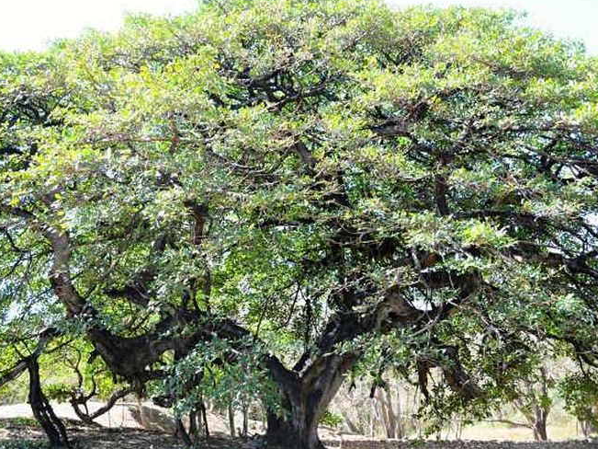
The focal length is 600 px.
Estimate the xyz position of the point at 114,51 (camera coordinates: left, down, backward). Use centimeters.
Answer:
(258, -241, -844)

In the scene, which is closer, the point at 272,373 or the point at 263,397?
the point at 263,397

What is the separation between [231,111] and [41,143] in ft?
7.87

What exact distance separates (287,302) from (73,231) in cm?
331

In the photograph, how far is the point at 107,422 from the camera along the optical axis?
15.5 m

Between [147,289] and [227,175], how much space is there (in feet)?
7.03

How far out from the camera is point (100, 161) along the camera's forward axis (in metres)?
6.16

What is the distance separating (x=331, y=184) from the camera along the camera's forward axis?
7.14m

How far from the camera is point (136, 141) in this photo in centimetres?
646

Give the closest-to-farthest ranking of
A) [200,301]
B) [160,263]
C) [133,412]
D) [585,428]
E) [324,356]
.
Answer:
[160,263] < [324,356] < [200,301] < [133,412] < [585,428]

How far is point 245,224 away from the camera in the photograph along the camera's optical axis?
723 centimetres

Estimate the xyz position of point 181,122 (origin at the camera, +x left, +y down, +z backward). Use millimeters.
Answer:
(1277, -1102, -6547)

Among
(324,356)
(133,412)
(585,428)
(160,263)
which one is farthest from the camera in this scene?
(585,428)

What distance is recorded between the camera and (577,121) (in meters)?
6.57

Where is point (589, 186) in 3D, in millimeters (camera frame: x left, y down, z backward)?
(-3710, -487, -7675)

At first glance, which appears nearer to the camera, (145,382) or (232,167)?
(232,167)

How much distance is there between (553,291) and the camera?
713cm

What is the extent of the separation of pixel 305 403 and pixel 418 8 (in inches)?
240

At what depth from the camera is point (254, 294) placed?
848 cm

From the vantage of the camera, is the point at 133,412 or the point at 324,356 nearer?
the point at 324,356

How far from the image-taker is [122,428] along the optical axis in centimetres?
1308

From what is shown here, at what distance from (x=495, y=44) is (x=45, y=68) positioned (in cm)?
605

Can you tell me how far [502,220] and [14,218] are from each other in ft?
21.3
